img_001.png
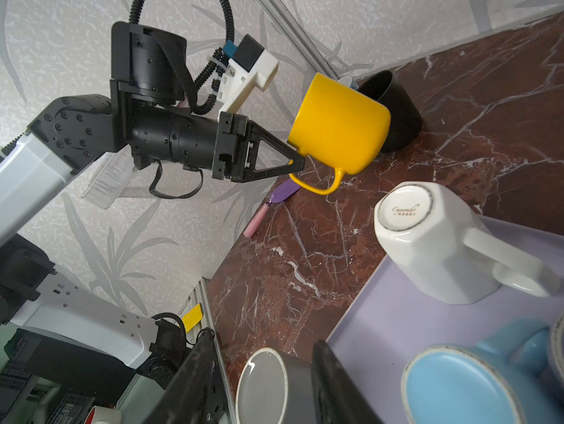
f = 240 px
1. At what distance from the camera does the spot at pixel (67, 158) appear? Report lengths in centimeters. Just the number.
22.9
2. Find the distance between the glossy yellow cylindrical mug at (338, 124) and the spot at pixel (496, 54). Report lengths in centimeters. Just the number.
31.4
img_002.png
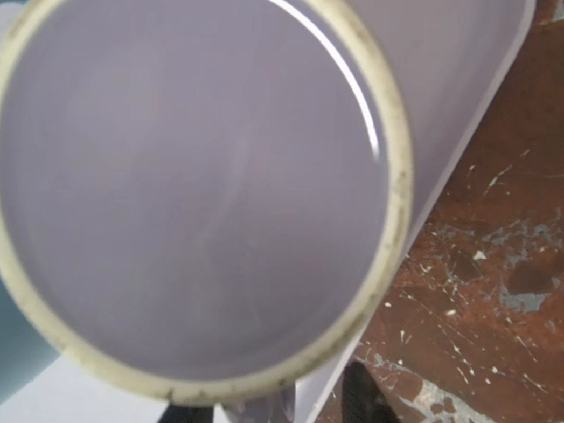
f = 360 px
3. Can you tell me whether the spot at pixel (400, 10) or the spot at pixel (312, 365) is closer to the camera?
spot at pixel (312, 365)
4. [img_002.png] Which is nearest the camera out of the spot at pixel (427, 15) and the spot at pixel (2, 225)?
spot at pixel (2, 225)
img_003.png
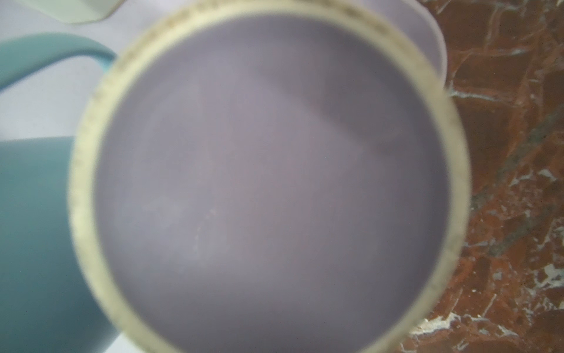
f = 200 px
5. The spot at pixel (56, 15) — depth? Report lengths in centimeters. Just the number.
10.1
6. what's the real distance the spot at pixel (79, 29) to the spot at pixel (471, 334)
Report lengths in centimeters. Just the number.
32.5
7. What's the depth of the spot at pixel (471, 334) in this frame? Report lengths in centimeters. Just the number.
15.8
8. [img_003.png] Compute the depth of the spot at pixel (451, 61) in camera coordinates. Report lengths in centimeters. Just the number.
11.8
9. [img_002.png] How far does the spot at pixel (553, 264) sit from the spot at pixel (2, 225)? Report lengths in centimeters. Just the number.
18.1
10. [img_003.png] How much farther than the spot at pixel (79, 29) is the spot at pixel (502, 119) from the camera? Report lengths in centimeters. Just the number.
2.3
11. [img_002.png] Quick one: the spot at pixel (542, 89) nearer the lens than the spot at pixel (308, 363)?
nope
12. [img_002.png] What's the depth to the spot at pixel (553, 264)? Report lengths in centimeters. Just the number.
15.1
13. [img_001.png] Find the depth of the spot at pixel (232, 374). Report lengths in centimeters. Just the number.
43.7
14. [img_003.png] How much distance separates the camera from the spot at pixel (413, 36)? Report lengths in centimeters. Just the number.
10.6
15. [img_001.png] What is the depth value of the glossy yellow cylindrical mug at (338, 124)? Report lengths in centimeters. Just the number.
25.9
